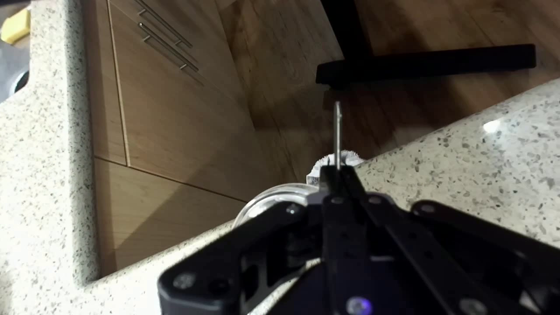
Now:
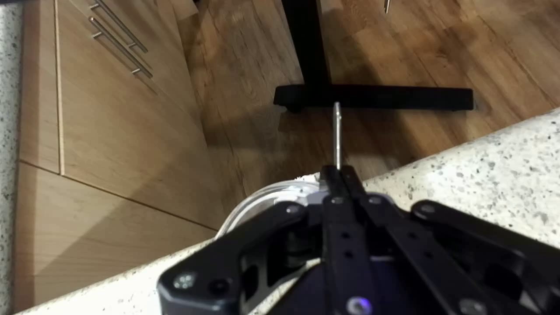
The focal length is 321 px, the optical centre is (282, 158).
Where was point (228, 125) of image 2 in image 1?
[274, 108]
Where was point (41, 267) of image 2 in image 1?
[119, 243]
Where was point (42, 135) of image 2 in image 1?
[109, 134]
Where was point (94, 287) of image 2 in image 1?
[156, 255]
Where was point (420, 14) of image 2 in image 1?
out of view
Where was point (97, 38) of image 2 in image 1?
[147, 41]
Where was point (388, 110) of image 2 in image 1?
[437, 77]
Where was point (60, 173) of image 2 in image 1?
[127, 165]
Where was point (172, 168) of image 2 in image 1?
[222, 154]
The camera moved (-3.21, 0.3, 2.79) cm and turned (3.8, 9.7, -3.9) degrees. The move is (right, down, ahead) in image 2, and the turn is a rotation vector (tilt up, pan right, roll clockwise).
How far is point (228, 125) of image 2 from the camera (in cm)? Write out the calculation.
Same point in image 1: (274, 108)
Lens distortion: small
With the camera's turn undone = (274, 108) rotated by (-3.8, -9.7, 3.9) degrees = (222, 127)
Shift in x = 222 - 228 = -6 px, too small to triangulate
Estimated depth ≈ 129.9 cm
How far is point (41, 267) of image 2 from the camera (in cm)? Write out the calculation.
Same point in image 1: (119, 243)
Lens distortion: small
With the camera's turn undone = (119, 243) rotated by (-3.8, -9.7, 3.9) degrees = (32, 263)
Shift in x = 32 - 41 = -9 px, too small to triangulate
Estimated depth ≈ 35.3 cm
